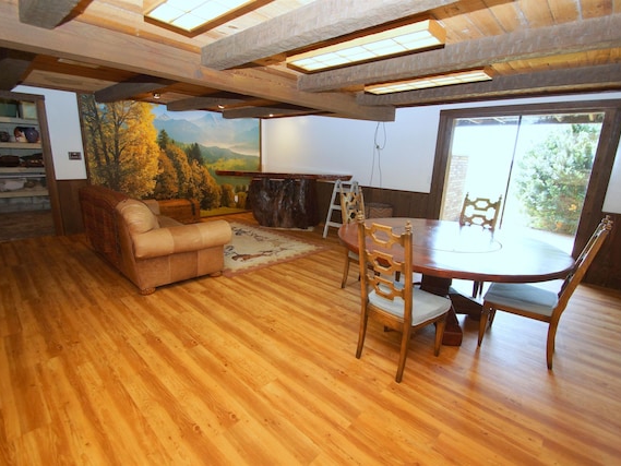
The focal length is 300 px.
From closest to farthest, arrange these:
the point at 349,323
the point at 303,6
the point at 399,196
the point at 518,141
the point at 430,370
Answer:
the point at 303,6, the point at 430,370, the point at 349,323, the point at 518,141, the point at 399,196

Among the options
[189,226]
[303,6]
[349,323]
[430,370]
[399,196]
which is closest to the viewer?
[303,6]

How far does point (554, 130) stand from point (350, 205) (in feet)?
9.58

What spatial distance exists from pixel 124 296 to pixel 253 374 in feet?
5.67

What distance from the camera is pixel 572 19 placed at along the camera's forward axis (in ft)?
5.63

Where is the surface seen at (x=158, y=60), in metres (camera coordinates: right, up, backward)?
(-1.11, 1.26, -2.23)

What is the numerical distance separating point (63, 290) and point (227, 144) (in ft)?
14.7

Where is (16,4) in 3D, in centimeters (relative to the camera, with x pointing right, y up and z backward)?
(-162, 126, -170)

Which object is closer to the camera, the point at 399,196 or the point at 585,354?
the point at 585,354

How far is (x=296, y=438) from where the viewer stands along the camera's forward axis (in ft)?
4.95

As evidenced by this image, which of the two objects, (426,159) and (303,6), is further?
(426,159)

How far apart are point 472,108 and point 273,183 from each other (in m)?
3.31

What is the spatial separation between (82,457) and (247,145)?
636 cm

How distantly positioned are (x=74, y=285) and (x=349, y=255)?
9.20 feet

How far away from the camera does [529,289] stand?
2260mm

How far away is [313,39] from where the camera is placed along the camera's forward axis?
1666 mm

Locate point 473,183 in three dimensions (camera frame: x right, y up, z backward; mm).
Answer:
(2626, 792, -4891)

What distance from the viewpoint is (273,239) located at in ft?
16.1

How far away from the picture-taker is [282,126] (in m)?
6.77

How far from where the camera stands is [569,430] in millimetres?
1590

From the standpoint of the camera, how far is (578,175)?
3875 mm

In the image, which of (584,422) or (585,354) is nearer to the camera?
(584,422)

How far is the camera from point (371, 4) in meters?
1.33
